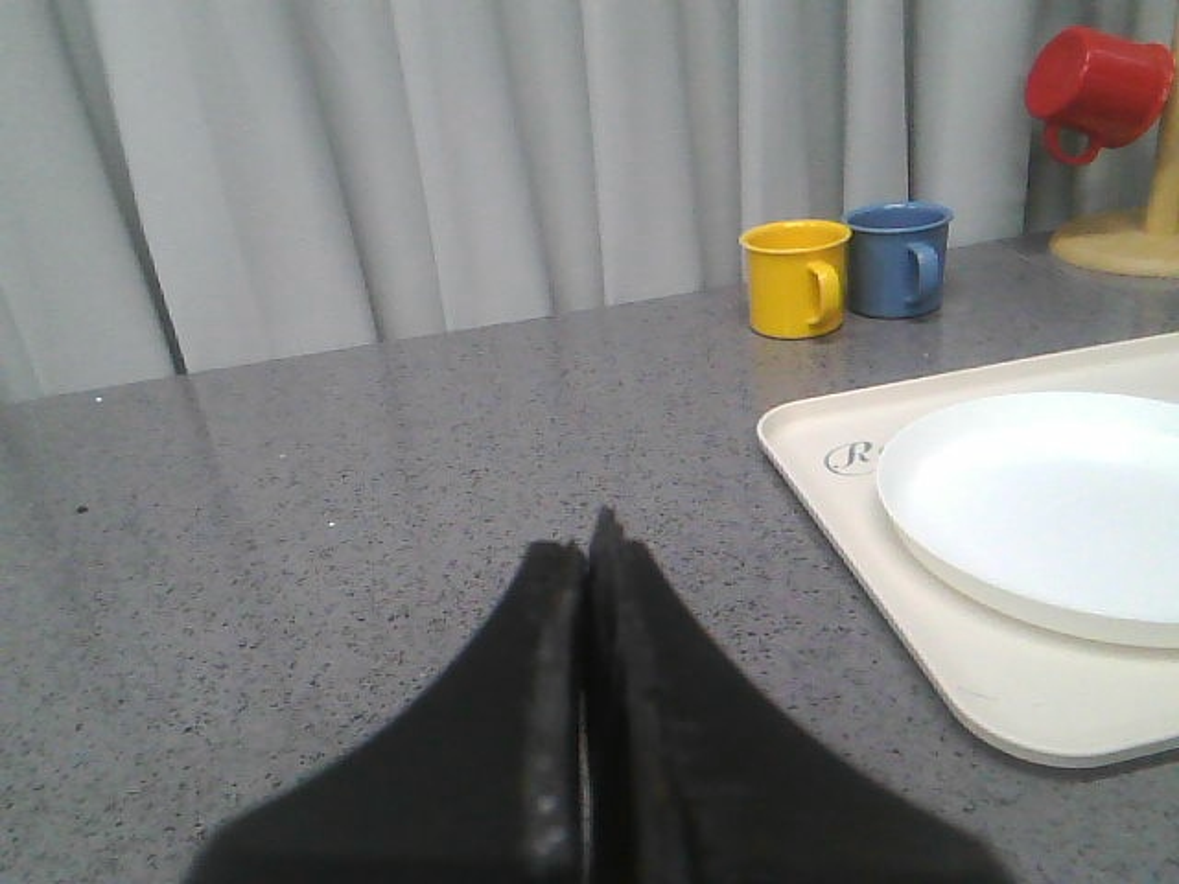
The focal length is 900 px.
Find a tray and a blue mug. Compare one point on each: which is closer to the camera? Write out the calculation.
Tray: at (1058, 700), depth ≈ 31.5 cm
Blue mug: at (898, 244), depth ≈ 62.8 cm
Comparison: 31.5 < 62.8
Answer: tray
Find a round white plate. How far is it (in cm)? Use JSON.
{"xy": [1034, 498], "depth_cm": 42.1}
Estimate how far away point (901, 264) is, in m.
0.634
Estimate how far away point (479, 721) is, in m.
0.075
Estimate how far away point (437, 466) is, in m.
0.536
